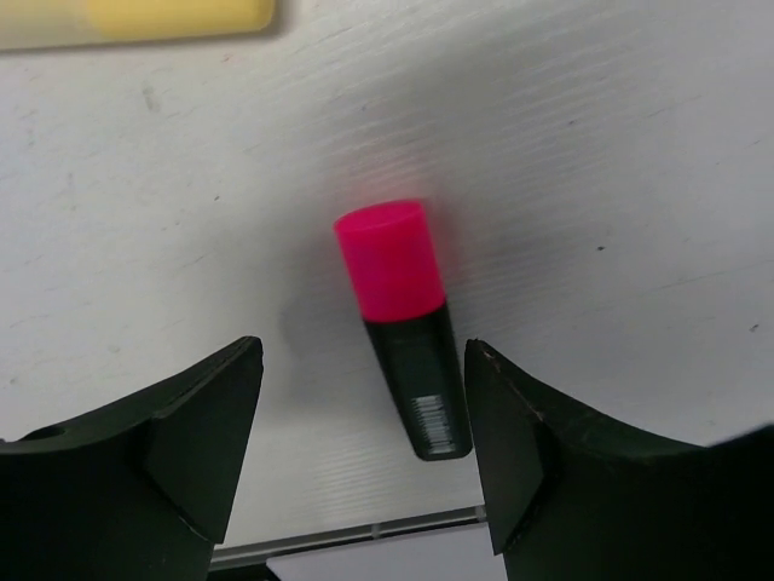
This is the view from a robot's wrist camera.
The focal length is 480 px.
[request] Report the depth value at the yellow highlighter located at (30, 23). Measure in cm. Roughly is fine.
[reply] 11 cm.
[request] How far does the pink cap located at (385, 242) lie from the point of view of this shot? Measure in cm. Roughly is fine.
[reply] 13 cm.
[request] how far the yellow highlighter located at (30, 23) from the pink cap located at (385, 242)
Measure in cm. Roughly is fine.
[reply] 10 cm.
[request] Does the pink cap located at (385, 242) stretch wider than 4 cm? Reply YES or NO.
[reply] NO.
